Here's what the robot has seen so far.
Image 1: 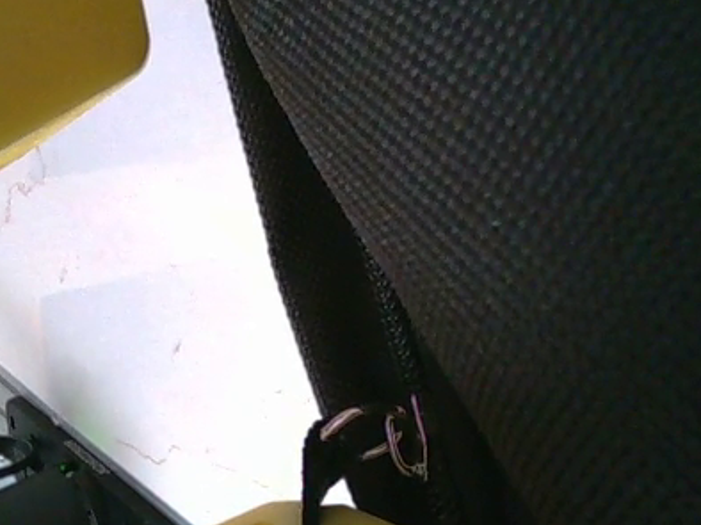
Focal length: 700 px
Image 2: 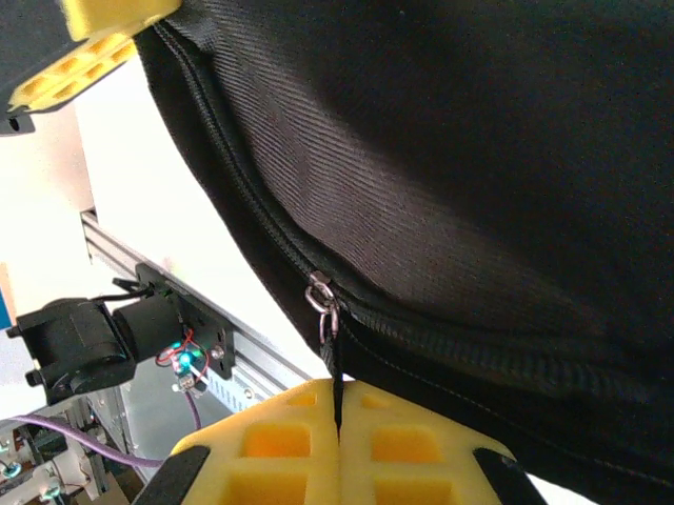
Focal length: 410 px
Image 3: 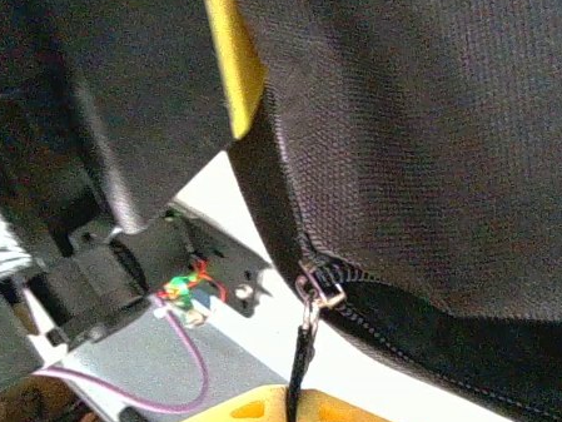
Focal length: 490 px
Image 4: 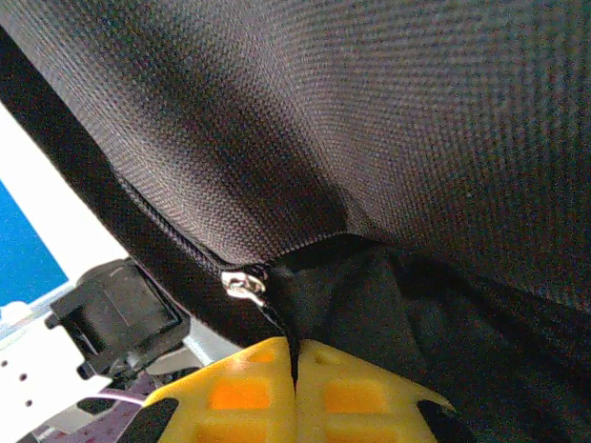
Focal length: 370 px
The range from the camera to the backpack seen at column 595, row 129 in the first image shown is 2.1 in.
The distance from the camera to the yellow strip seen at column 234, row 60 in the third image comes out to 4.8 in.
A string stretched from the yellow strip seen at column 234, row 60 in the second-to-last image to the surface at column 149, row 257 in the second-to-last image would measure 12.7 in.
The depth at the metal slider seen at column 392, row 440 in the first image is 3.6 in.
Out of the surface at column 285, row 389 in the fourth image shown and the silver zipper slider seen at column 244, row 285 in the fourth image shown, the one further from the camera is the silver zipper slider seen at column 244, row 285 in the fourth image shown.
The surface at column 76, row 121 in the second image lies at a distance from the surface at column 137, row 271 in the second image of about 10.2 in.
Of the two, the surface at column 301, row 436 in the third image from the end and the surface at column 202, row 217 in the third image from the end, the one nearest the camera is the surface at column 301, row 436 in the third image from the end.
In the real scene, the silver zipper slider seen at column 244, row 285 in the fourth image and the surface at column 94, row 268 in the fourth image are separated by 10.4 in, point to point.
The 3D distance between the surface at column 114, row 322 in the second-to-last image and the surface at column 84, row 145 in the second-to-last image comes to 11.7 in.
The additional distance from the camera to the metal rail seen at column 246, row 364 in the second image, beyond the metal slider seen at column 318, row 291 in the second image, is 11.7 in.
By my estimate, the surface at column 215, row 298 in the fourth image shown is 4.3 in from the camera.
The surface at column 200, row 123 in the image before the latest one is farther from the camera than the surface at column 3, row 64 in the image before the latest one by 1.1 in.
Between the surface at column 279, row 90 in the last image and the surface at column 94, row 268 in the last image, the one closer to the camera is the surface at column 279, row 90 in the last image.
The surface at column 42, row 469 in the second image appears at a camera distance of 43.4 in.
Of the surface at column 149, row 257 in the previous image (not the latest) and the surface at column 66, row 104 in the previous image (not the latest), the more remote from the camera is the surface at column 149, row 257 in the previous image (not the latest).
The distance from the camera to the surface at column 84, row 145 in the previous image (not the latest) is 4.4 in.
